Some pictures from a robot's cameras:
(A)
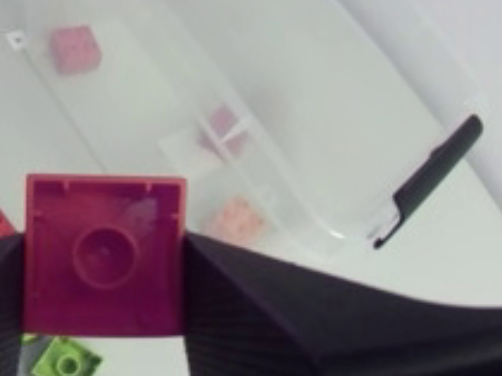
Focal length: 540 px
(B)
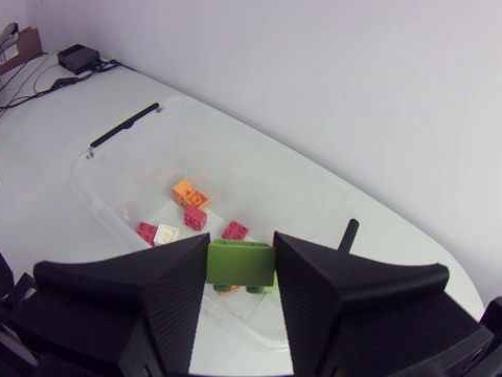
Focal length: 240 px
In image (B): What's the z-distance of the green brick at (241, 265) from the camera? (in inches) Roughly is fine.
Approx. 4 inches.

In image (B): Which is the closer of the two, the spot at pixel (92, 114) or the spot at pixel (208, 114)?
The spot at pixel (208, 114).

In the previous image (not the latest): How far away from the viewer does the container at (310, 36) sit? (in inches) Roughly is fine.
Approx. 15 inches.

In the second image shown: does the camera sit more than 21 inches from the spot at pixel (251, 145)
Nope.

